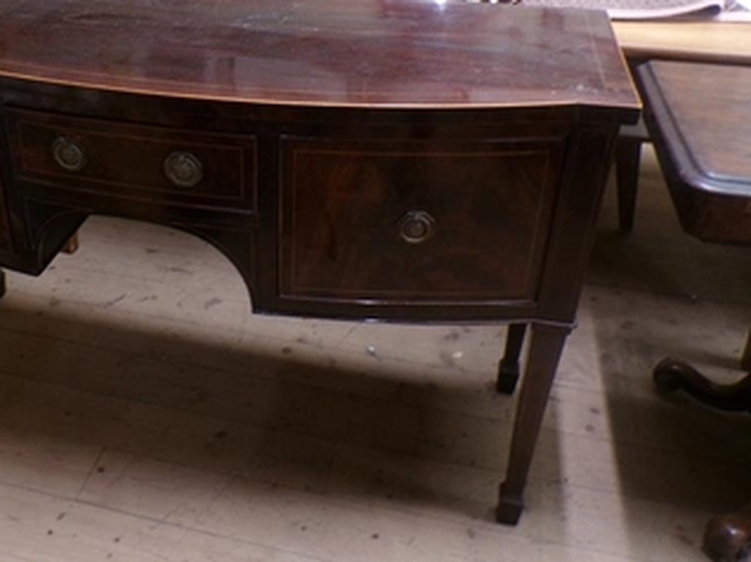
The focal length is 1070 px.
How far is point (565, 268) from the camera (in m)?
1.713
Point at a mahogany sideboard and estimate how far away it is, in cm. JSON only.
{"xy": [230, 140], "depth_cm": 165.3}
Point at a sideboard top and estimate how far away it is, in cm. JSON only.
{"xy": [230, 38], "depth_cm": 184.4}
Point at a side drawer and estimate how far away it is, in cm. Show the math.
Position in the image: (416, 220)
Edge pixels: (282, 227), (553, 211)
Size in pixels = sqrt((553 - 282)**2 + (227 - 211)**2) = 271 px
True size ~ 42.9 cm
Distance from the camera = focal length * true size / size in pixels = 1070 * 42.9 / 271 = 169.4 cm
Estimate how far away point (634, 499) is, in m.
2.106
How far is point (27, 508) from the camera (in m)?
2.074
